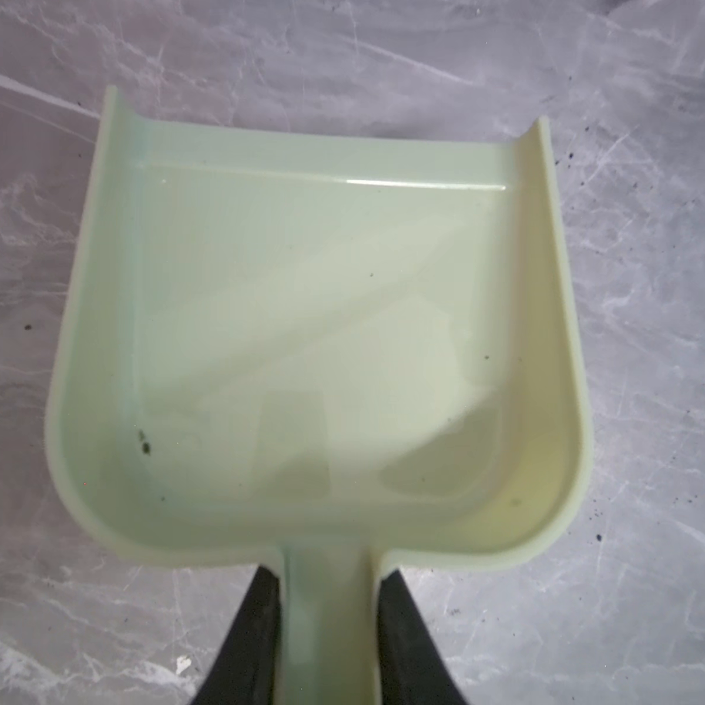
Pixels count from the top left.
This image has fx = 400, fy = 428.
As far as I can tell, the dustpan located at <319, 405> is 11.0 centimeters from the camera.
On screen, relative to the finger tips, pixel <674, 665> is lower.
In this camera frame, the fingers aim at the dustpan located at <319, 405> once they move up.
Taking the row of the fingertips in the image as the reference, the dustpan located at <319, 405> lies above it.
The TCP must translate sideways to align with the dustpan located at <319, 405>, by 0.1 centimeters left.
